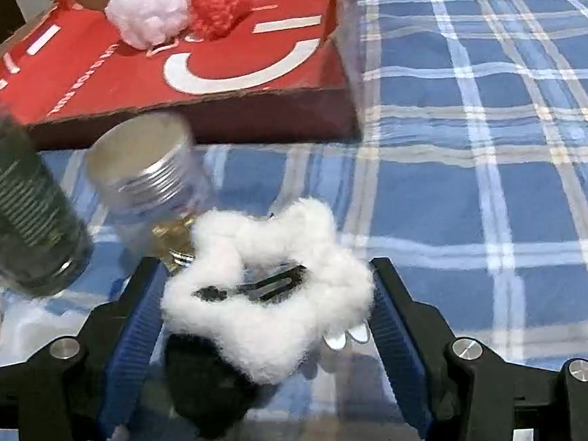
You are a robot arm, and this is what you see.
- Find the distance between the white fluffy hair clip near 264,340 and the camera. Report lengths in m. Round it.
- 0.10 m or so.
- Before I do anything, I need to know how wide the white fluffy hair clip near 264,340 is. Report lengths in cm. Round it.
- roughly 5 cm
